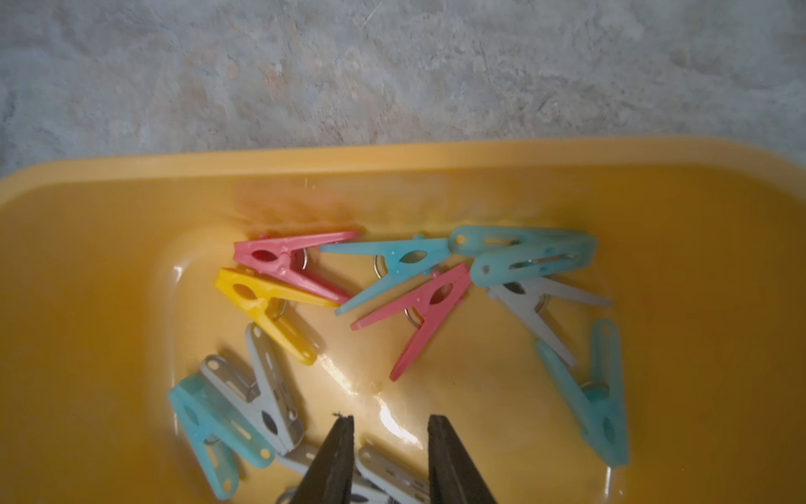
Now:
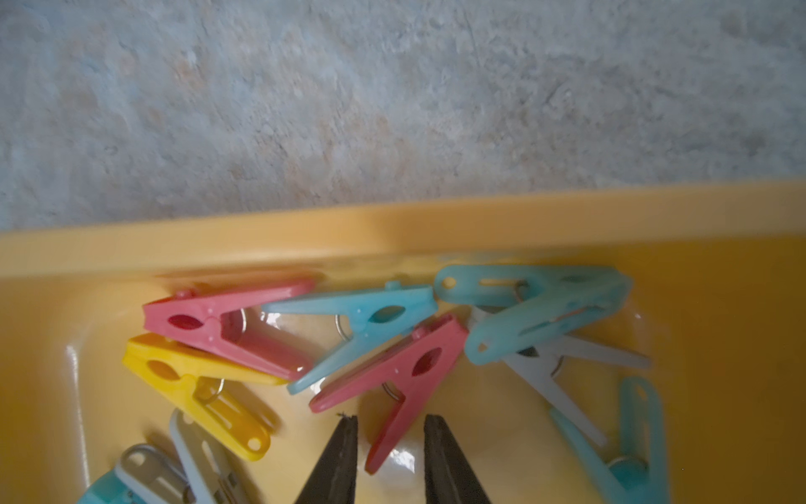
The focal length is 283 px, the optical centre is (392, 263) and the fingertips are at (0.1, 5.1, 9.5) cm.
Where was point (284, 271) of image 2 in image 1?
[338, 224]
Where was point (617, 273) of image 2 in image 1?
[587, 234]
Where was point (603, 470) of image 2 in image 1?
[575, 389]
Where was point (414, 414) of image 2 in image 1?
[429, 336]
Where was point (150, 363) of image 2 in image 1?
[235, 286]
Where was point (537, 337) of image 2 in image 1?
[523, 274]
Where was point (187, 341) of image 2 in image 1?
[264, 271]
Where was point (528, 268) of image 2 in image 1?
[520, 229]
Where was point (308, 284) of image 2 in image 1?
[355, 233]
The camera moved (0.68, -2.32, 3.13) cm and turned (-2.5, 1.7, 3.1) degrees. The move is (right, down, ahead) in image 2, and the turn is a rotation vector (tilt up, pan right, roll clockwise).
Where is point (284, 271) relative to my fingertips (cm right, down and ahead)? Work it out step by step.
Same point in image 1: (338, 224)
Lens distortion: small
With the camera's turn undone = (338, 224) rotated by (2.5, -1.7, -3.1) degrees = (326, 214)
Shift in y = 214 - 271 = -57 px
Pixels from centre = 214 - 263 = -49 px
Depth = (focal length * move down - pixels from centre * move ahead) / shift = (283 * (-2.32) - (-49) * 3.13) / (-57) = (-656.56 - (-153.37)) / (-57) = -503.19 / (-57) = 8.8 cm
Right of the camera = (x - centre x) * depth / focal length = (284 - 392) * 8.8 / 283 = -3.4 cm
Down from the camera = (y - centre y) * depth / focal length = (271 - 263) * 8.8 / 283 = 0.2 cm
From the fingertips = (right, down, depth) - fingertips = (-3.4, 0.2, 8.8) - (0.1, 5.1, 9.5) = (-3.5, -4.9, -0.7) cm
Between the fingers? no
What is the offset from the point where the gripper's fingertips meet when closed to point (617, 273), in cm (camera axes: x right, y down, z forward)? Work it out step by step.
Same point in image 1: (587, 234)
Lens distortion: small
With the camera's turn undone = (587, 234) rotated by (2.5, -1.7, -3.1) degrees = (574, 212)
Shift in y = 212 - 273 = -61 px
Pixels from centre = 212 - 263 = -51 px
Depth = (focal length * move down - pixels from centre * move ahead) / shift = (283 * (-2.32) - (-51) * 3.13) / (-61) = (-656.56 - (-159.63)) / (-61) = -496.93 / (-61) = 8.1 cm
Right of the camera = (x - centre x) * depth / focal length = (617 - 392) * 8.1 / 283 = 6.4 cm
Down from the camera = (y - centre y) * depth / focal length = (273 - 263) * 8.1 / 283 = 0.3 cm
From the fingertips = (right, down, depth) - fingertips = (6.4, 0.3, 8.1) - (0.1, 5.1, 9.5) = (6.3, -4.8, -1.4) cm
Between the fingers? no
